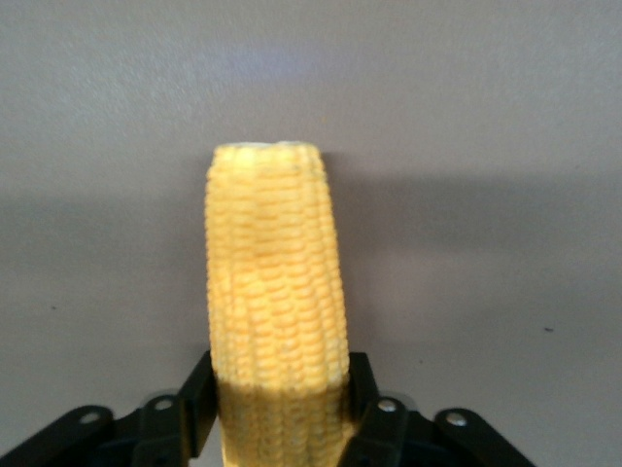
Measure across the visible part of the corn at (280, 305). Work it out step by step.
Actual size ~ 4.4 cm
Opposite edges: (209, 309), (343, 302)
Size in pixels = sqrt((343 - 209)**2 + (309 - 302)**2) = 134 px
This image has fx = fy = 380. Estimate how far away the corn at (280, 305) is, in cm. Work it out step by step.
Distance from the camera = focal length * actual size / size in pixels = 380 * 4.4 / 134 = 12.5 cm
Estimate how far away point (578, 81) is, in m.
0.138
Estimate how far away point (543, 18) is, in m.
0.134
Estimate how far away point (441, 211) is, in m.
0.150
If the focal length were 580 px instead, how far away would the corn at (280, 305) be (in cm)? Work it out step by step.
Distance from the camera = focal length * actual size / size in pixels = 580 * 4.4 / 134 = 19.0 cm
